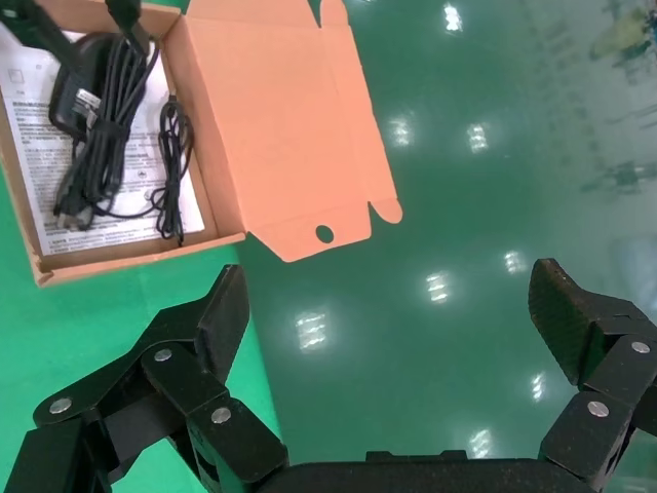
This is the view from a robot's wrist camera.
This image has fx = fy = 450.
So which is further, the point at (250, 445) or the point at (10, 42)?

The more distant is the point at (10, 42).

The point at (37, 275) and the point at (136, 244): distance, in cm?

Close to 9.0 cm.

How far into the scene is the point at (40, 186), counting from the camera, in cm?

41.7 cm.

